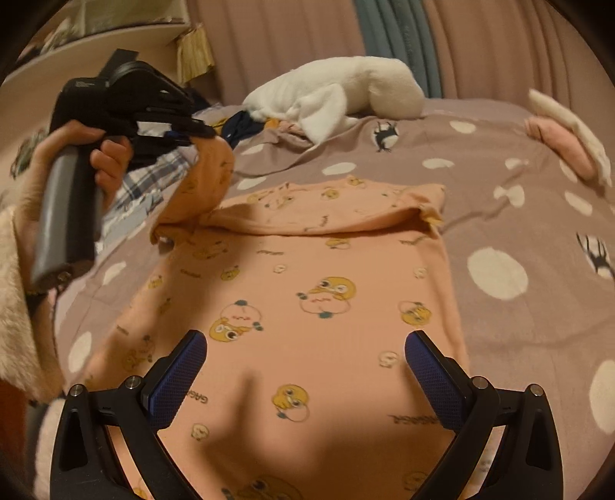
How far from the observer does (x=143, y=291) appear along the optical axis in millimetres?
244

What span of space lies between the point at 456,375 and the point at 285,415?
0.314ft

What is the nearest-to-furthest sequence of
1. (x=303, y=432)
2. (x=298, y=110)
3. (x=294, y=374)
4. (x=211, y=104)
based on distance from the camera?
(x=303, y=432) < (x=294, y=374) < (x=298, y=110) < (x=211, y=104)

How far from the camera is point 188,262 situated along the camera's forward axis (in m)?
0.262

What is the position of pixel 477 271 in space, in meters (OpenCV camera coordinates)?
(0.146, 0.006, 0.164)

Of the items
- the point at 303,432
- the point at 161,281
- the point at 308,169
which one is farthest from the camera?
the point at 308,169

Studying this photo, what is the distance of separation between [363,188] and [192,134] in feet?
0.767

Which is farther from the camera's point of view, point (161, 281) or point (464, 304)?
point (161, 281)

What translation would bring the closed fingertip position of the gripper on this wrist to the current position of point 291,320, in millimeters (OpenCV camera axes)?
(-12, 5, 42)

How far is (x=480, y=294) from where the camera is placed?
0.146 metres

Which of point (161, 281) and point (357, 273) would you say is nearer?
point (357, 273)

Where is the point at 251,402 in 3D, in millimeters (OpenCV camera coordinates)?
(-33, 85, 125)

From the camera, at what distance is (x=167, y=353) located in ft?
0.539

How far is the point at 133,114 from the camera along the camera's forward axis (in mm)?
108

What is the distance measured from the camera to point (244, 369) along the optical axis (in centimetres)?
14.5

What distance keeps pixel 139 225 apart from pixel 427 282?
600mm

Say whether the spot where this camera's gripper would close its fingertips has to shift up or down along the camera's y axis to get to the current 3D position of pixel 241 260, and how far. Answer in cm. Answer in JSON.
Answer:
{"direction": "up", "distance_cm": 4.0}

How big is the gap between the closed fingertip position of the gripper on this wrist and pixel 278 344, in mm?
39

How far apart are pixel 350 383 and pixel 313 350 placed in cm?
3.4

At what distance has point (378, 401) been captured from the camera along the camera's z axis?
11.2 centimetres

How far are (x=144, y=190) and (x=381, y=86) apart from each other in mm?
749

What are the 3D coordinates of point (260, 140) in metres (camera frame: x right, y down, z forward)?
(-0.123, -0.329, 0.562)

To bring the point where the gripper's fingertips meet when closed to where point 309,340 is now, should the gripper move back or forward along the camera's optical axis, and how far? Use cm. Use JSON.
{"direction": "forward", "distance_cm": 2.5}

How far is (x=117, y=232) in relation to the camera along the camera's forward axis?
0.484 meters

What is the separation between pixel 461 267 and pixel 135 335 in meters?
0.317

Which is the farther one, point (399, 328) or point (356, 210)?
point (356, 210)

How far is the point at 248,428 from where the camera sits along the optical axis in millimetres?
112
